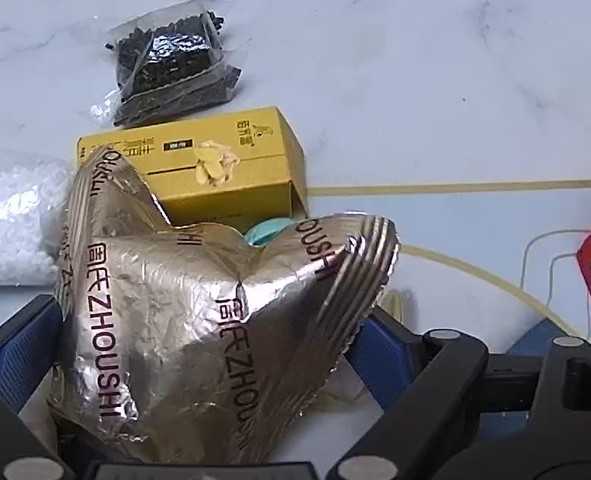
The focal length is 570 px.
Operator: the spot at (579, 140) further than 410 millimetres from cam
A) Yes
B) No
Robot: B) No
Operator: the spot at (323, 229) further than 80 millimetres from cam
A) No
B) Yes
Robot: B) Yes
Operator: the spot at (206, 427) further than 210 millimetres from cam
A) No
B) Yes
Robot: A) No
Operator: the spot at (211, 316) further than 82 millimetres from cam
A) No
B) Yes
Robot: B) Yes
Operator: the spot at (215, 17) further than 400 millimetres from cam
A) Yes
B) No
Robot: B) No
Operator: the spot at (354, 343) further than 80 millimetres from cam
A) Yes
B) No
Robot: A) Yes
